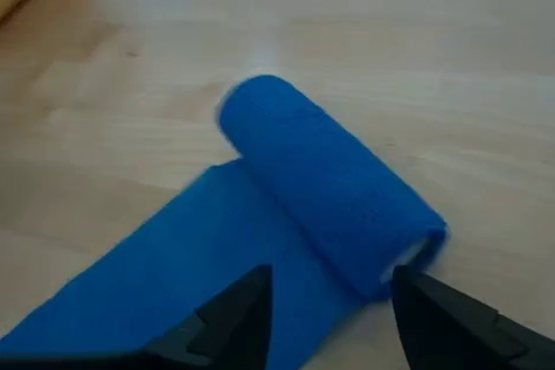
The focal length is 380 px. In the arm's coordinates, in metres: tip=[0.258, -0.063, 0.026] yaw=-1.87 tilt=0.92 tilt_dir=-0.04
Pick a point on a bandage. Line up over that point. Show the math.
Bandage: at (331, 222)
Spot straight below the gripper: (356, 307)
Gap right in the picture ≈ -0.001 m
Gap up in the picture ≈ 0.022 m
Picture right, in the arm's axes = (cos(yaw), sin(yaw)) = (cos(-1.87), sin(-1.87)) = (-0.295, -0.956)
Picture up, in the arm's axes = (-sin(yaw), cos(yaw)) = (0.956, -0.295)
Move = gap right × picture right + gap up × picture up = -0.001 × (-0.295, -0.956) + 0.022 × (0.956, -0.295) = (0.021, -0.006) m
New position = tip + move = (0.258, -0.063) + (0.021, -0.006) = (0.279, -0.069) m
Distance to move = √(0.021² + (-0.006)²) = 0.022 m
Lined up before moving (within 0.02 m)? 0.022 ≥ 0.02, so no
